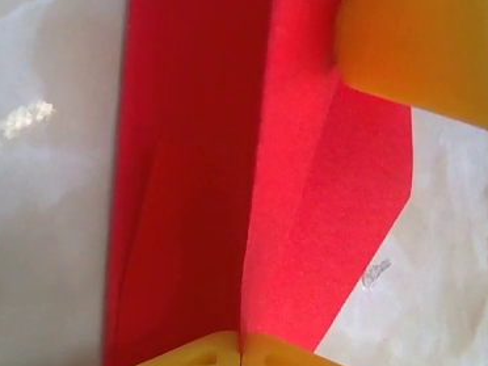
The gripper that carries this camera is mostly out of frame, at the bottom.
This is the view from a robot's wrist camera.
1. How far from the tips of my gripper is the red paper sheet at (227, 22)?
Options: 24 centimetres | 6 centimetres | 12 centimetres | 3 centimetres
6 centimetres
